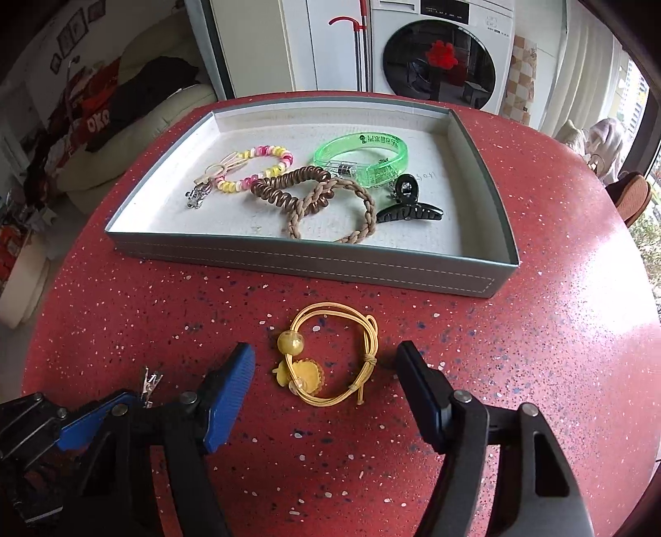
What's the range from the camera to the gray tray at pixel (314, 264)? 0.135 meters.
Assess if point (377, 474) is at a larger distance from the camera than the point at pixel (537, 331). Answer yes or no. No.
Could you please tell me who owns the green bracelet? I can't tell from the photo.
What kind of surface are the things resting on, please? They are on a red speckled tabletop with a rounded edge.
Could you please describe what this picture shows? A gripper reaches toward a yellow corded band with a bead and a flower-like charm, in front of a shallow tray holding bracelets, hair ties and a black hair clip.
